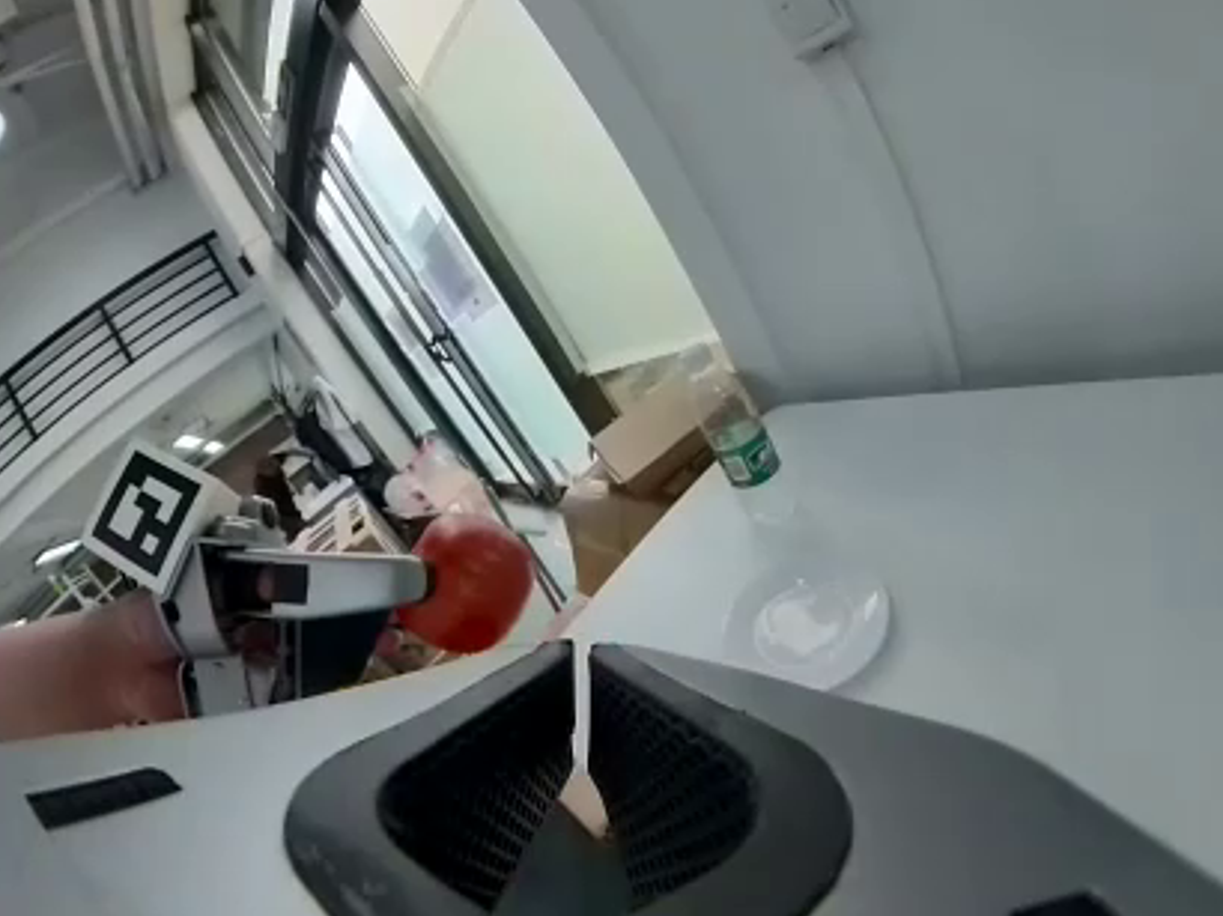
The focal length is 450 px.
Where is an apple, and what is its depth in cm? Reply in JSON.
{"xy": [472, 586], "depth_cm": 22.1}
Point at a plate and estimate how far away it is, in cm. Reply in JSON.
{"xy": [809, 622], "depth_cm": 35.0}
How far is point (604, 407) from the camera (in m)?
1.665
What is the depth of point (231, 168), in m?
2.764
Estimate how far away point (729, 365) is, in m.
0.810
